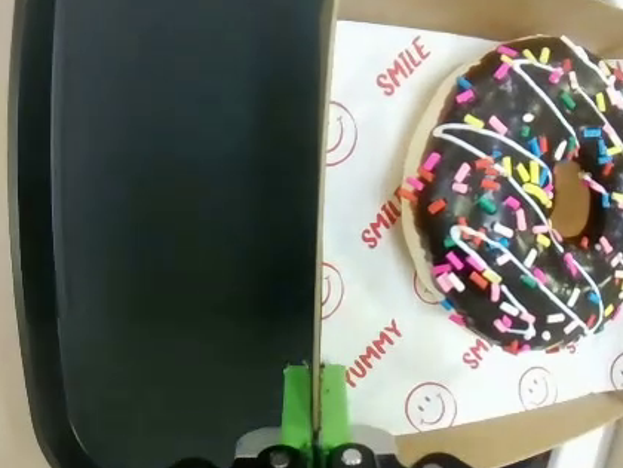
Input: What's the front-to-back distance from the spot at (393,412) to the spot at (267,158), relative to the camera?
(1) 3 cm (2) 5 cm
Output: (2)
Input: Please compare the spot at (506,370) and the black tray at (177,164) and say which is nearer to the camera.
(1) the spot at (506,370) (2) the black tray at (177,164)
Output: (1)
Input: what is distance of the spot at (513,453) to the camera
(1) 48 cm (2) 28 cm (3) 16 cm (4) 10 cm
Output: (3)
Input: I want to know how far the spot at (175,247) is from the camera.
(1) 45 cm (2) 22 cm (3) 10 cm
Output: (2)
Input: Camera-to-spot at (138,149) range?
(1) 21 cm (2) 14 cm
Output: (1)
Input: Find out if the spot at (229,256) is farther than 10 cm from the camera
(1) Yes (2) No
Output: (1)
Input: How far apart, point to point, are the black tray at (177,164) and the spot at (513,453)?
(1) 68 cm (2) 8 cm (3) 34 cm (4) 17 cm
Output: (4)
